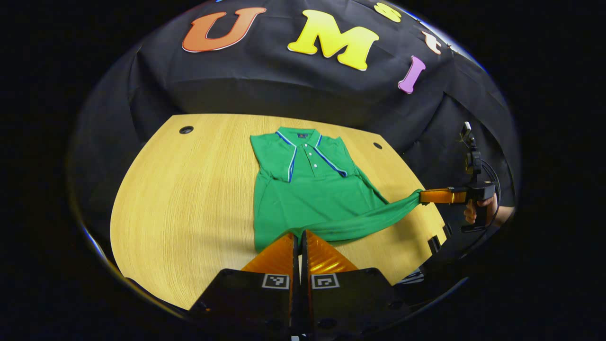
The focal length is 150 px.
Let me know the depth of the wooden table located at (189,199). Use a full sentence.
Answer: Looking through the camera, the wooden table located at (189,199) is about 24.5cm away.
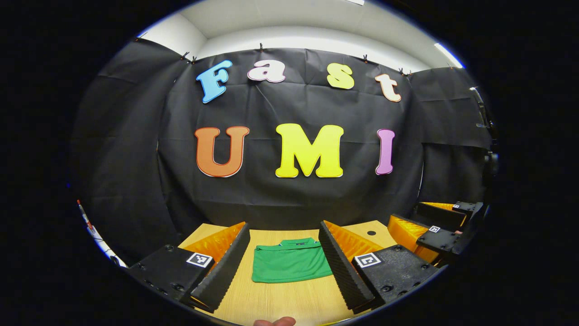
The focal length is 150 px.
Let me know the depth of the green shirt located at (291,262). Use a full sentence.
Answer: Looking through the camera, the green shirt located at (291,262) is about 43.5cm away.
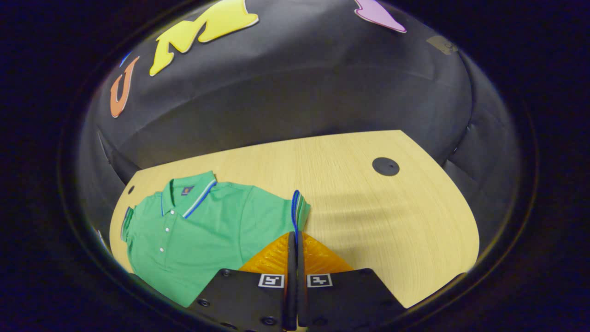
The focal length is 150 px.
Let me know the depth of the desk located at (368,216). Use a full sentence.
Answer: Looking through the camera, the desk located at (368,216) is about 17.1cm away.
